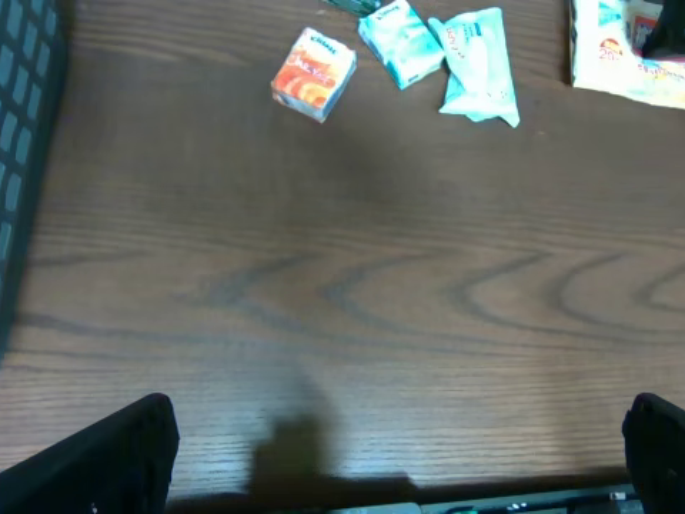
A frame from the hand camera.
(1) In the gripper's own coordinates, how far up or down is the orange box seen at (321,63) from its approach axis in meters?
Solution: A correction of 0.046 meters up.
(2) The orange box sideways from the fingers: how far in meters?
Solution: Just about 0.067 meters left.
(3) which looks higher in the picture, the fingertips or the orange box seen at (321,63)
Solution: In the picture, the orange box seen at (321,63) appears higher than the fingertips.
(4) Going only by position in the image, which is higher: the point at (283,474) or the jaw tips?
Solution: The jaw tips are higher in the image.
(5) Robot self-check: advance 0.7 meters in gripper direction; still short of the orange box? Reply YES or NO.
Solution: NO.
